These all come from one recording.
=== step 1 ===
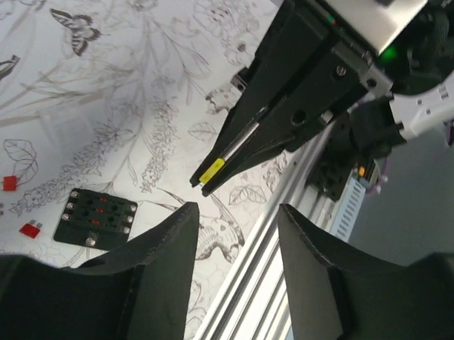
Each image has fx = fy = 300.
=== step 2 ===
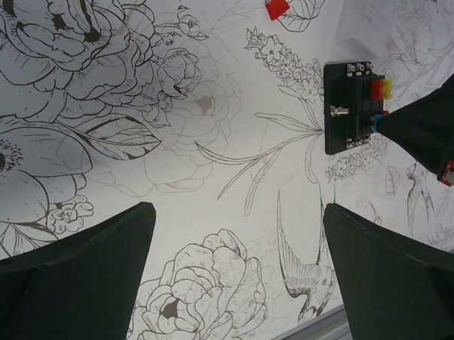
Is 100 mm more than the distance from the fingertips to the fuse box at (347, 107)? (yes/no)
no
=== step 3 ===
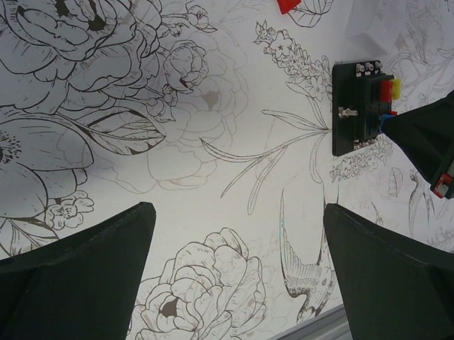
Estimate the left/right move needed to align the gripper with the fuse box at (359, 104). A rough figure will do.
right by 116 mm
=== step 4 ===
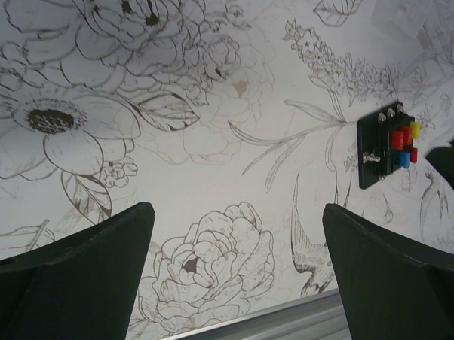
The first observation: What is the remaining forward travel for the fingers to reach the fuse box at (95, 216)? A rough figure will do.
roughly 113 mm
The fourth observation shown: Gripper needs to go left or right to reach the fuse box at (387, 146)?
right
